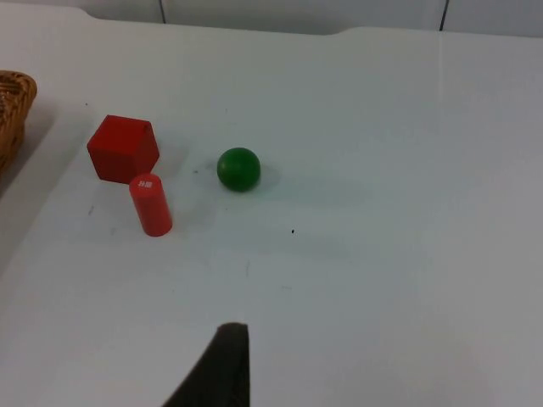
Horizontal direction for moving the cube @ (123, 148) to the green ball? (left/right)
right
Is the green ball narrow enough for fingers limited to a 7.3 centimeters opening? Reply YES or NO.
YES
